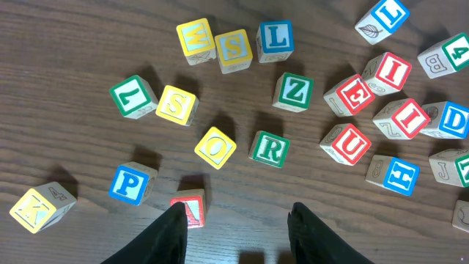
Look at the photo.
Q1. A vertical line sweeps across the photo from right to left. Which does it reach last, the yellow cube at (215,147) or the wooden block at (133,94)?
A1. the wooden block

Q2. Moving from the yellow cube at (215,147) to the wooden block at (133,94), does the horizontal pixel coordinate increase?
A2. no

